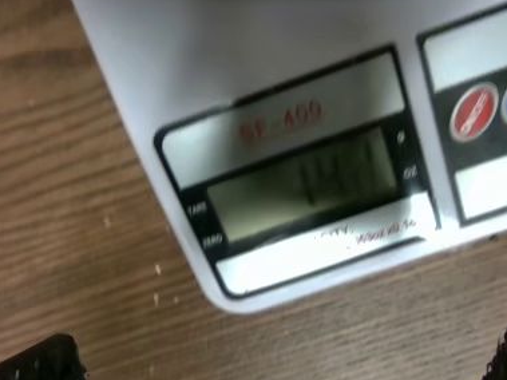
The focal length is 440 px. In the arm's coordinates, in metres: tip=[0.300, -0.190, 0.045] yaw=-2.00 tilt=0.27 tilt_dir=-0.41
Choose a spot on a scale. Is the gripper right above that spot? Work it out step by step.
Scale: at (307, 46)
Going straight down, the gripper lands at: (292, 292)
Error right in the image ~ 0.003 m
Error up in the image ~ 0.071 m
Image right, in the arm's axes = (cos(yaw), sin(yaw)) = (cos(-2.00), sin(-2.00)) = (-0.416, -0.909)
Image up, in the arm's axes = (-sin(yaw), cos(yaw)) = (0.909, -0.416)
Move = error right * image right + error up * image up = 0.003 * (-0.416, -0.909) + 0.071 * (0.909, -0.416) = (0.063, -0.032) m
Goal = tip + move = (0.300, -0.190) + (0.063, -0.032) = (0.363, -0.222) m
Length of the move = sqrt(0.063**2 + (-0.032)**2) = 0.071 m
Lined up (within 0.02 m)? 0.071 >= 0.02, so no
